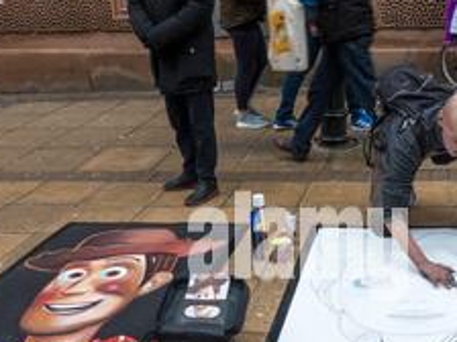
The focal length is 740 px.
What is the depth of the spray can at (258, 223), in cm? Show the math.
Edge pixels: (255, 192), (256, 247)
True size ≈ 32.5 cm
Size in the image = √((256 - 255)² + (247 - 192)²) = 55 px
Distance from the camera = focal length × true size / size in the image = 740 × 32.5 / 55 = 437.3 cm
